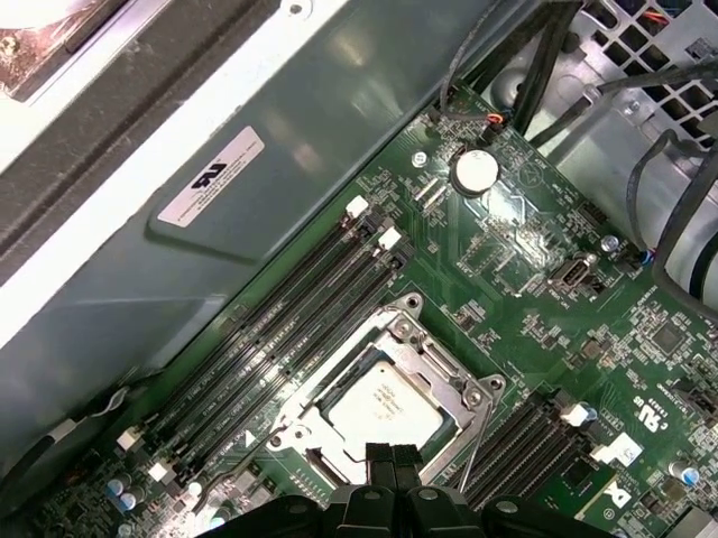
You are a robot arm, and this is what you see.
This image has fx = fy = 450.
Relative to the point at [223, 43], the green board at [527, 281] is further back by 15 cm.
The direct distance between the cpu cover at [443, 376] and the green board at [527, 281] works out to 6 cm.
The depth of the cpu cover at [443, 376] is 21 cm.
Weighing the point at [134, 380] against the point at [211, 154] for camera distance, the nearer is the point at [211, 154].
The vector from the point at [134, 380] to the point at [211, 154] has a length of 15 cm.
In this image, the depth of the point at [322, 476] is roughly 21 cm.
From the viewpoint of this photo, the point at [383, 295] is 22 cm away.
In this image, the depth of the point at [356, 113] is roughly 15 cm.
